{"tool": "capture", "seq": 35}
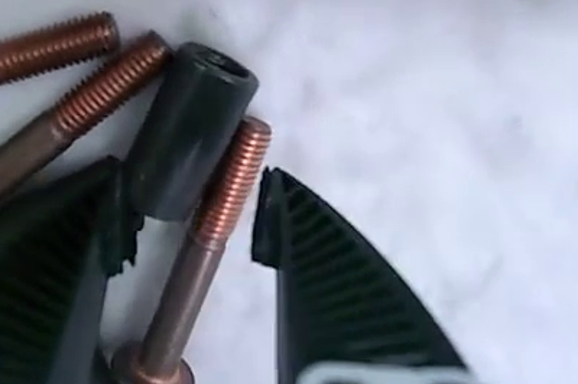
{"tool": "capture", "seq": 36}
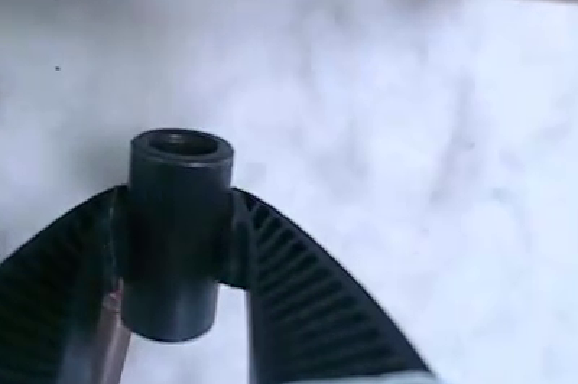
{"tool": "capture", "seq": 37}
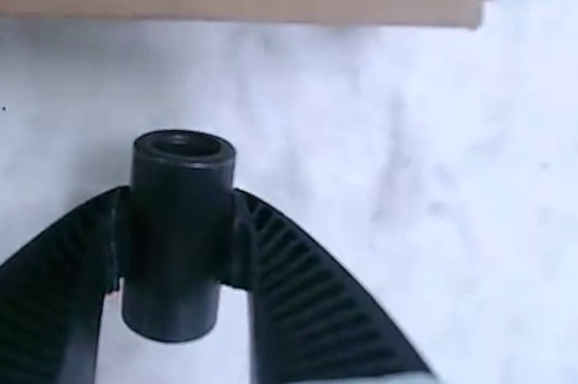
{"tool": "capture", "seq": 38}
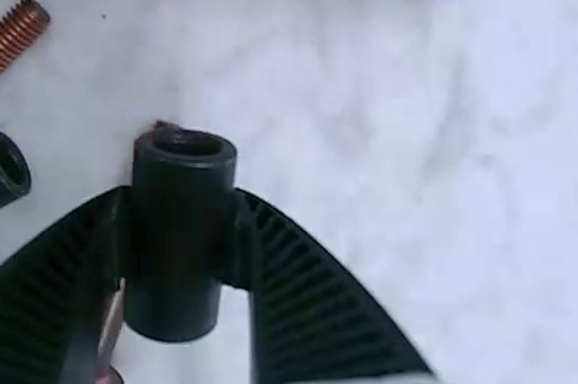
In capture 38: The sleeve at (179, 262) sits 12.0 centimetres from the camera.
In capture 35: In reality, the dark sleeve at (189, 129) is 1.8 centimetres wide.
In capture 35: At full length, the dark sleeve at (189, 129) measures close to 3.7 centimetres.
